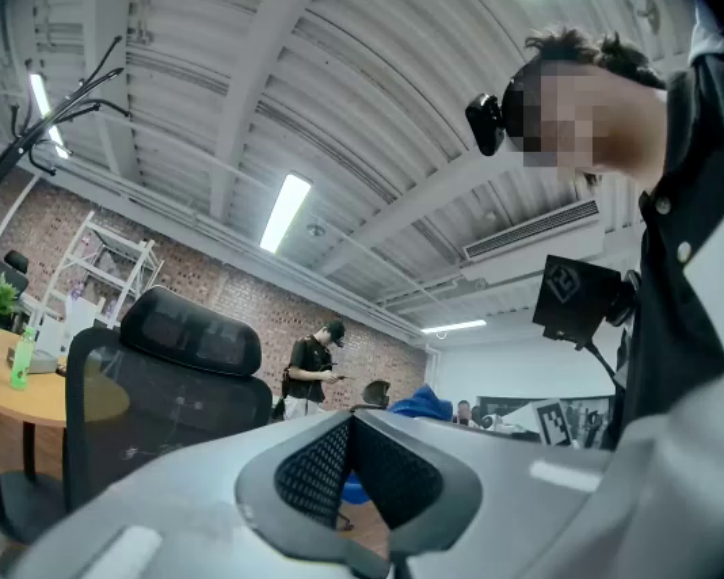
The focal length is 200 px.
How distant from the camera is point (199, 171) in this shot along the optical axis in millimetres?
1865

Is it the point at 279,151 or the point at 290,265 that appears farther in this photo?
the point at 290,265

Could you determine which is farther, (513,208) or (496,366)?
(496,366)

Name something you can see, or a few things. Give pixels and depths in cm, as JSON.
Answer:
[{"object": "chair", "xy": [164, 388], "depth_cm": 31.0}]

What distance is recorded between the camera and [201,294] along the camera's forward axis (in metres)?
2.253

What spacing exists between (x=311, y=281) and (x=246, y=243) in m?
1.067

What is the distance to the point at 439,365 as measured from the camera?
425.6cm

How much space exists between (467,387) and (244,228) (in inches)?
191.02

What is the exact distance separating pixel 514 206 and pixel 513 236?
1.047 feet

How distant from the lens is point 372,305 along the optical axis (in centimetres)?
339.9

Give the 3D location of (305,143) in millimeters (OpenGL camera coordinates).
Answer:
(-478, 1328, -1607)

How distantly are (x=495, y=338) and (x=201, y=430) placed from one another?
4.277 m

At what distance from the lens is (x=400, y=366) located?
13.209 ft

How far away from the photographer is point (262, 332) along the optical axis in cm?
264.7

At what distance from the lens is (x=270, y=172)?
1919mm

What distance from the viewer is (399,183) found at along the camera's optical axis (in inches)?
73.80

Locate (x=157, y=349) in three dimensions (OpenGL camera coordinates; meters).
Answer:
(-0.450, -0.125, -0.318)

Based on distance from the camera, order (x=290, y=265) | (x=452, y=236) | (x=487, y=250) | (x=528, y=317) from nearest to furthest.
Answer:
(x=487, y=250)
(x=452, y=236)
(x=290, y=265)
(x=528, y=317)
